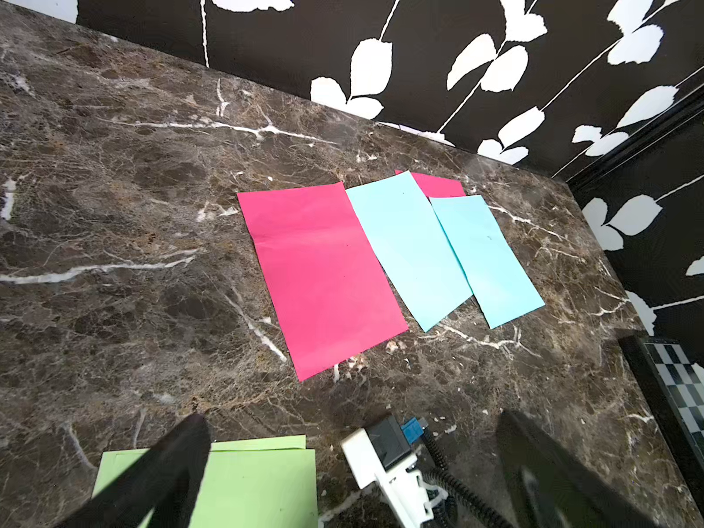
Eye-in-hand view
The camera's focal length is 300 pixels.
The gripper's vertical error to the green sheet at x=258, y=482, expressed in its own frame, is 17 centimetres down.
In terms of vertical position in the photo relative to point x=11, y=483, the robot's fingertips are further up.
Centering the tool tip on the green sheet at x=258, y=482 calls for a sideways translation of 7 centimetres left.
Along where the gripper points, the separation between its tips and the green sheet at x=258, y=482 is 7 centimetres.
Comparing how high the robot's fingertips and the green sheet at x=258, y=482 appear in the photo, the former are higher.
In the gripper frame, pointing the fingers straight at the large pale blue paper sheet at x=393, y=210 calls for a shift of 7 centimetres right and 6 centimetres down.
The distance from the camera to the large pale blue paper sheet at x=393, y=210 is 45 centimetres.
